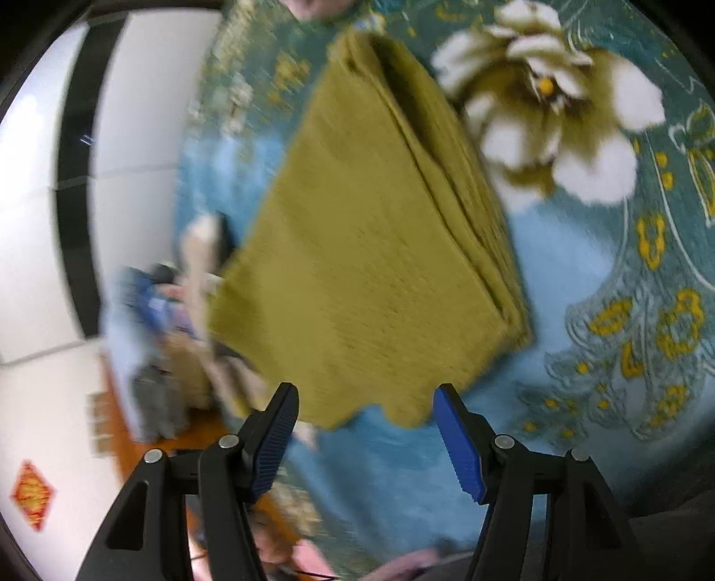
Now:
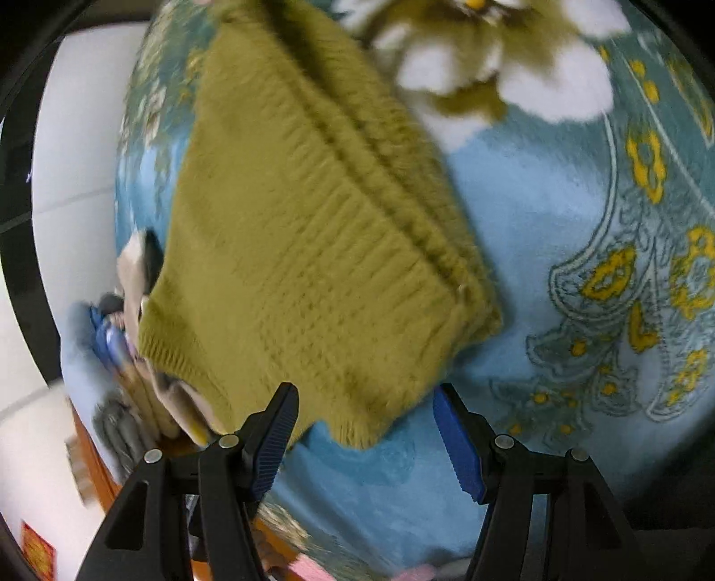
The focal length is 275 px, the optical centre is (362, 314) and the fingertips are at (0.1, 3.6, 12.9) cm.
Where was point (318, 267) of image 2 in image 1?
[404, 280]
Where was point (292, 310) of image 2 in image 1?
[374, 311]
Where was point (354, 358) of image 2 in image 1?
[421, 354]
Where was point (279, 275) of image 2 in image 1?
[367, 281]
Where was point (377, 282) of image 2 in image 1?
[449, 300]
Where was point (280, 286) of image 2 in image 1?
[367, 290]
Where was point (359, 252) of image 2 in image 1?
[439, 277]
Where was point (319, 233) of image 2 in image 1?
[409, 257]
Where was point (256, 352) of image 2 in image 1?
[329, 341]
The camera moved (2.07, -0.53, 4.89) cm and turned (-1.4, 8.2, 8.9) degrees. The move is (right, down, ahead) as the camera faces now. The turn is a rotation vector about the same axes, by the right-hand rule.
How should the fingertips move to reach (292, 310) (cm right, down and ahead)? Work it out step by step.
Same point in image 1: (374, 311)
Lens distortion: small
Corrected for the turn = (374, 311) rotated by (1.4, -8.2, -8.9) degrees = (334, 306)
Shift in x = 334 − 292 = 42 px
Pixels from centre = 334 − 362 = -28 px
Depth = (focal length × move right − pixels from centre × move ahead) / shift = (275 × 2.07 − (-28) × 4.89) / 42 = (569.25 − (-136.92)) / 42 = 706.17 / 42 = 16.8 cm
Right of the camera = (x − centre x) × depth / focal length = (292 − 362) × 16.8 / 275 = -4.3 cm
Down from the camera = (y − centre y) × depth / focal length = (310 − 314) × 16.8 / 275 = -0.2 cm
From the fingertips = (right, down, depth) − fingertips = (-4.3, -0.2, 16.8) − (0.1, 3.6, 12.9) = (-4.4, -3.8, 3.9) cm
Between the fingers? no
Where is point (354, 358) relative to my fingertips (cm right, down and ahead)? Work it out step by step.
Same point in image 1: (421, 354)
Lens distortion: small
Corrected for the turn = (421, 354) rotated by (1.4, -8.2, -8.9) degrees = (386, 340)
Shift in x = 386 − 354 = 32 px
Pixels from centre = 386 − 362 = 24 px
Depth = (focal length × move right − pixels from centre × move ahead) / shift = (275 × 2.07 − 24 × 4.89) / 32 = (569.25 − 117.36) / 32 = 451.89 / 32 = 14.1 cm
Right of the camera = (x − centre x) × depth / focal length = (354 − 362) × 14.1 / 275 = -0.4 cm
Down from the camera = (y − centre y) × depth / focal length = (358 − 314) × 14.1 / 275 = 2.3 cm
From the fingertips = (right, down, depth) − fingertips = (-0.4, 2.3, 14.1) − (0.1, 3.6, 12.9) = (-0.5, -1.3, 1.2) cm
Between the fingers? maybe
